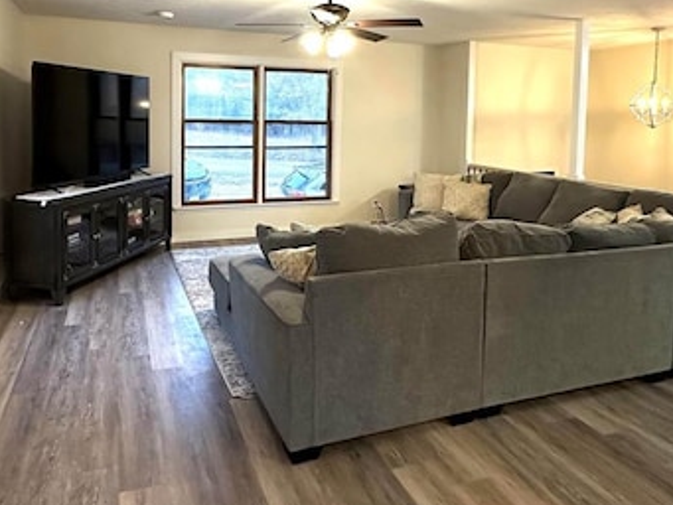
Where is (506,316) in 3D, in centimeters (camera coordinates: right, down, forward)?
(78, 30, 307)

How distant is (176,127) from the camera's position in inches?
268

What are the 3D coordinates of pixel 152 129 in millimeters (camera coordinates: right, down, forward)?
(-1964, -1315, 6687)

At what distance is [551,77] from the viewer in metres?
8.43

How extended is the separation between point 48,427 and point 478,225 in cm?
221

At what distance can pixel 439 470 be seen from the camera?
8.76ft

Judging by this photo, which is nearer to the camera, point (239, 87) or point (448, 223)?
point (448, 223)

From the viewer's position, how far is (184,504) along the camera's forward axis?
2.33m

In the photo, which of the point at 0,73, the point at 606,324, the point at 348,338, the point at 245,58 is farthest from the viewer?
the point at 245,58

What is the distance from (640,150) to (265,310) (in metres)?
6.96

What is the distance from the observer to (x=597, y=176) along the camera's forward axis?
29.4 ft

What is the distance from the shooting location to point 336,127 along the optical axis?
768 centimetres

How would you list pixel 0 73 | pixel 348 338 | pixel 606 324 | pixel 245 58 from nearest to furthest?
pixel 348 338, pixel 606 324, pixel 0 73, pixel 245 58

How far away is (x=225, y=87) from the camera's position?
710 centimetres

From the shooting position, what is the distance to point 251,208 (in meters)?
7.39

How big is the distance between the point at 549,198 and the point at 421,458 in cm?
381

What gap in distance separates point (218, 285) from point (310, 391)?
5.36 ft

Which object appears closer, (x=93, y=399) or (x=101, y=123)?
(x=93, y=399)

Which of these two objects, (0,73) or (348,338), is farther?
(0,73)

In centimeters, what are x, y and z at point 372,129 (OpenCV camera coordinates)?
(42, -152, 794)

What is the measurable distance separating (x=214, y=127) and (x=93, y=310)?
3.18 meters

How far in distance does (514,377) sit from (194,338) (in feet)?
6.42

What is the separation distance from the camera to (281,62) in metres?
7.26
